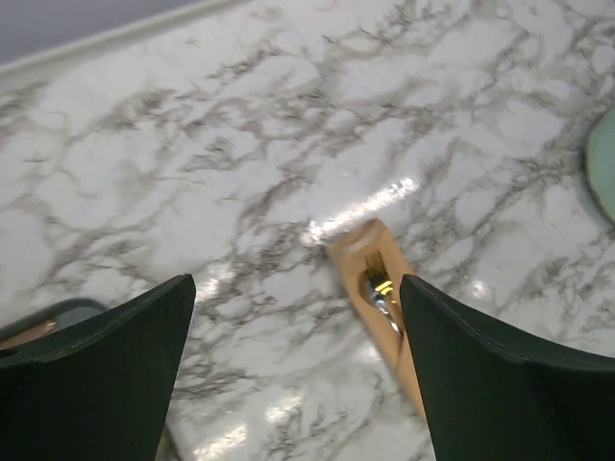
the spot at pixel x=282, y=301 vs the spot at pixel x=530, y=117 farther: spot at pixel x=530, y=117
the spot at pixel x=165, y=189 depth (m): 0.437
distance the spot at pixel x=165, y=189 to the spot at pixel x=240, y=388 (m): 0.244
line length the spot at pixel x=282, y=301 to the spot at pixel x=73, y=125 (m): 0.315
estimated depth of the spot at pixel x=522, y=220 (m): 0.508
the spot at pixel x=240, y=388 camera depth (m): 0.426
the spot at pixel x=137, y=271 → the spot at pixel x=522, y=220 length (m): 0.494
